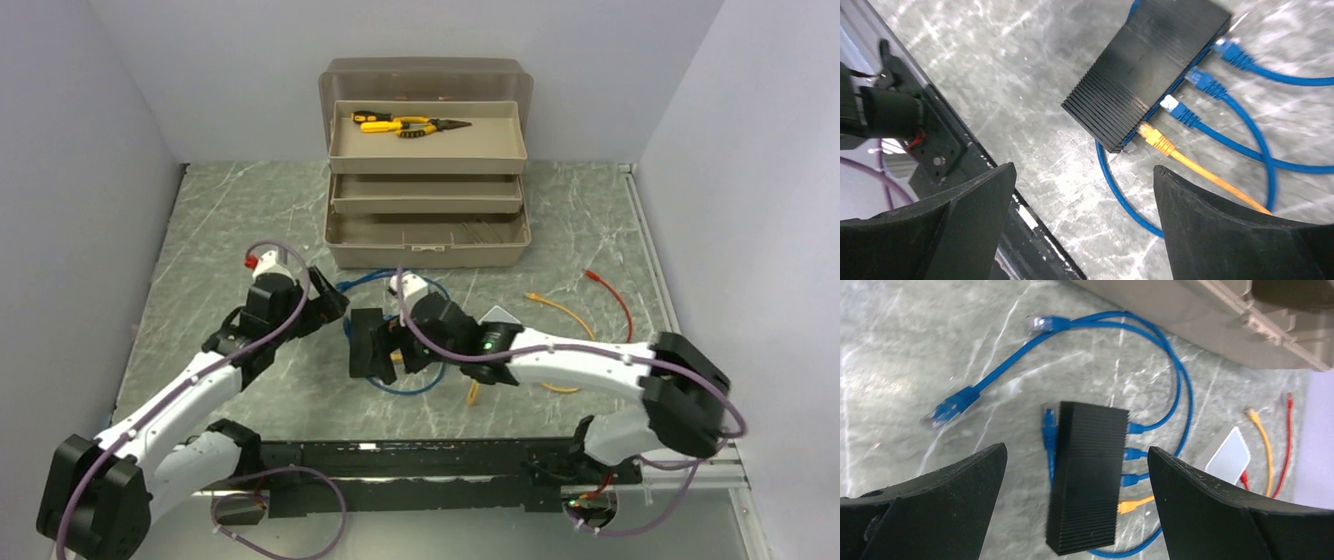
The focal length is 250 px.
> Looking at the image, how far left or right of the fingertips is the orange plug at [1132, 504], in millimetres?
Right by 60 mm.
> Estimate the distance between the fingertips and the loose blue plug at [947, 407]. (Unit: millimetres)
~111 mm.
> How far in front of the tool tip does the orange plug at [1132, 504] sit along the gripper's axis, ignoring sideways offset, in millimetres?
~32 mm.
